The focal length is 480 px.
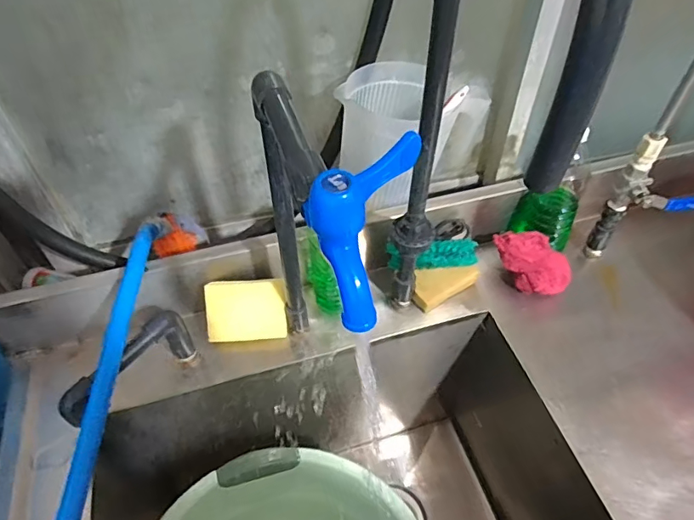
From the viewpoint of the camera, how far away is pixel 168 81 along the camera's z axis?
580 mm

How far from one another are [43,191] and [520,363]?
0.656m

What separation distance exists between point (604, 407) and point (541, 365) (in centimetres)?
8.2

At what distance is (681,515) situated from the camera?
50.7 centimetres

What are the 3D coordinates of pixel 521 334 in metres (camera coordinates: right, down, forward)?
(0.235, 0.100, 0.646)

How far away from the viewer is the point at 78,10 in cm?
50.4

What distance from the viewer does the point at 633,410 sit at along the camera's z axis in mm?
574

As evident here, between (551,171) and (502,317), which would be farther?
(502,317)

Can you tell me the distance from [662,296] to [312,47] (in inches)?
23.24

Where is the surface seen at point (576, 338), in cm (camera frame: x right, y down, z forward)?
(30.0, 10.3, 63.1)

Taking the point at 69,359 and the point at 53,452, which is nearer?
the point at 53,452

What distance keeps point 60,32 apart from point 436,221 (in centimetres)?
50.8

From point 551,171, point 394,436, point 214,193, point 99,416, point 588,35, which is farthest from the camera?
point 394,436

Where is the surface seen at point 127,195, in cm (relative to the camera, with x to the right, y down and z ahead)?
(-30.6, -9.0, 68.0)

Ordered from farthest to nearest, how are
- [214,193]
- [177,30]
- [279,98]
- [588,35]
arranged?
1. [214,193]
2. [177,30]
3. [279,98]
4. [588,35]

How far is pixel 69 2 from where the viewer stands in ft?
1.628

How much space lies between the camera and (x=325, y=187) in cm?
23.8

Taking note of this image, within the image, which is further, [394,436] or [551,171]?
[394,436]

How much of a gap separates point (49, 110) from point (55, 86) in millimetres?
33

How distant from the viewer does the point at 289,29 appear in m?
0.577

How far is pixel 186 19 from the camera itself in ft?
1.764

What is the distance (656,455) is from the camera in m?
0.547

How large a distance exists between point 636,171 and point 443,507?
24.63 inches
